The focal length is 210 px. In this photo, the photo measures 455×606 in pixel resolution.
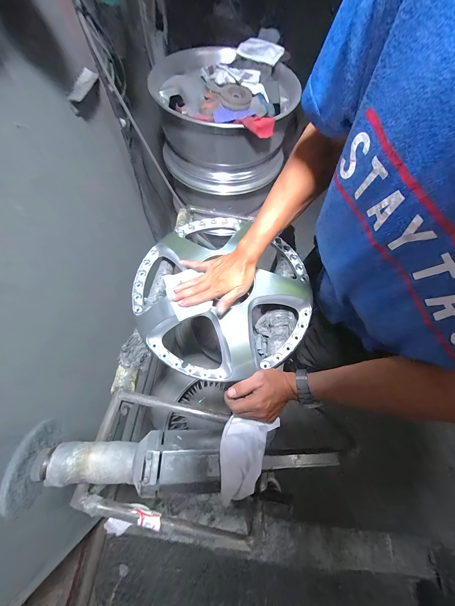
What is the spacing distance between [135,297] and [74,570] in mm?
1096

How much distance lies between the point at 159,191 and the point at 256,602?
5.831 feet

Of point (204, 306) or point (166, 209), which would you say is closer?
point (204, 306)

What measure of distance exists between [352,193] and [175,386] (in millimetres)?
682

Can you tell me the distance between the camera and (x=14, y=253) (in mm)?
418

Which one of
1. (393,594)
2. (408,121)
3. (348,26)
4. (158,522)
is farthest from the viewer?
(393,594)

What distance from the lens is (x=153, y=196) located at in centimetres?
102.9

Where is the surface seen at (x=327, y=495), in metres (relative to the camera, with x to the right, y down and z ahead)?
(0.465, 0.895, 0.990)

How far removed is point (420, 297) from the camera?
0.729 ft

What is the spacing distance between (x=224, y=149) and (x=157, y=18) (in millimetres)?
618

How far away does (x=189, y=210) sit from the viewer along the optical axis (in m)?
0.627

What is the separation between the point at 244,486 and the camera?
1.103 ft

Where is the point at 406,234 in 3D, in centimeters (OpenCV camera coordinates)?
(17.4, -6.7, 20.7)

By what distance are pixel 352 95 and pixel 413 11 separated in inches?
2.82

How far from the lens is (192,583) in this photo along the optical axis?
82.8cm

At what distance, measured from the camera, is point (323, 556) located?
0.859 m

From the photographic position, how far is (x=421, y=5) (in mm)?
140

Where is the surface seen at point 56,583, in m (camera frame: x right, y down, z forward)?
(-0.624, 1.025, 0.778)

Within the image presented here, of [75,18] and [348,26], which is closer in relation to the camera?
[348,26]

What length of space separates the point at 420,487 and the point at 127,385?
144.3cm

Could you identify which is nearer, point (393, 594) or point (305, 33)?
point (305, 33)

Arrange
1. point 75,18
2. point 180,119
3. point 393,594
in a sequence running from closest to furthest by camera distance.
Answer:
point 75,18 → point 180,119 → point 393,594

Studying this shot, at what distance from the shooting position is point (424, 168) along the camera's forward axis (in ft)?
0.550
